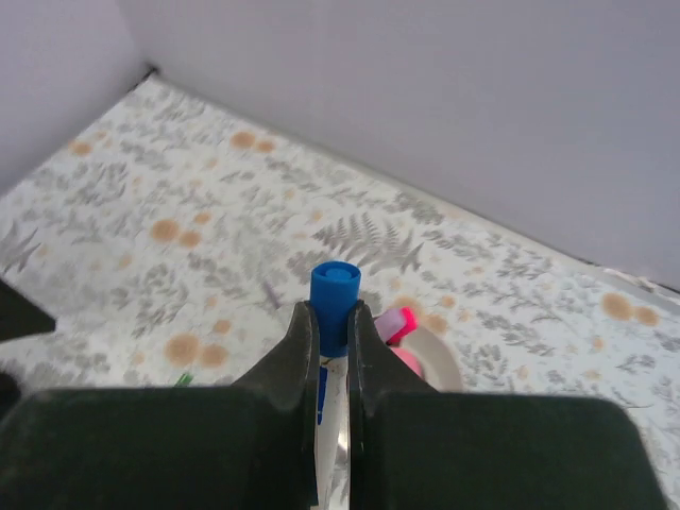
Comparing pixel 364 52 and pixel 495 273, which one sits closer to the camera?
pixel 364 52

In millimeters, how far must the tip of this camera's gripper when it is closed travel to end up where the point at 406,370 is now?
64

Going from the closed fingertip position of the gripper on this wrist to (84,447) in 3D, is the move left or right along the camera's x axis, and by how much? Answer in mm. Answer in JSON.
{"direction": "left", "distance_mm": 18}

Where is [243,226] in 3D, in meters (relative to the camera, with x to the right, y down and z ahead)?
(-0.139, -0.047, 0.604)

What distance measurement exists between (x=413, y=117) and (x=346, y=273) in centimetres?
49.3

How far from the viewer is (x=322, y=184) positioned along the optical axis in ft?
2.130

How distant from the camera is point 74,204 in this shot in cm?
61.1

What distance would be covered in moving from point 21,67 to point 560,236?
829 millimetres

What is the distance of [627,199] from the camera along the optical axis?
51.7 cm

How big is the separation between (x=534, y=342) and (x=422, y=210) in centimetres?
24.1

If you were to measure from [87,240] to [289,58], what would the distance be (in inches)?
15.26

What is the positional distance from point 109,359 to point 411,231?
1.416ft

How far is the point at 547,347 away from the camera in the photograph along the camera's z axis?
0.533 metres

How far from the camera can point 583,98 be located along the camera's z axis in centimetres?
44.9

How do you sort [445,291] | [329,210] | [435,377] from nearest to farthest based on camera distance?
[435,377], [445,291], [329,210]

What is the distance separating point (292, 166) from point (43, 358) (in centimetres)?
42.4

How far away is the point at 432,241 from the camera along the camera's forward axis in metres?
0.606

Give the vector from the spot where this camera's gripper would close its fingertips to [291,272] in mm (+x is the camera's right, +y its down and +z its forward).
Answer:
(-65, -2, 422)

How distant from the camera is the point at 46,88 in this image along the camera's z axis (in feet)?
2.127

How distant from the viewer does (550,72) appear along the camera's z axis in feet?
1.460

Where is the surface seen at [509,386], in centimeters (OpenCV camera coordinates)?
(20.7, 15.5, 50.7)

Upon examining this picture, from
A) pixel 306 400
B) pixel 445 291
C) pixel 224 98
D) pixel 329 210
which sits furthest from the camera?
pixel 224 98

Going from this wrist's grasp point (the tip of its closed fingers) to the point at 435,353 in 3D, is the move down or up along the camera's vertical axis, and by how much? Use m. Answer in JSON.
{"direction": "down", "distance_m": 0.078}

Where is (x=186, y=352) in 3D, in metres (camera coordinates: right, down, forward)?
(-0.189, 0.114, 0.511)

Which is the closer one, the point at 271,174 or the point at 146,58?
the point at 271,174

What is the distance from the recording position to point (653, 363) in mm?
529
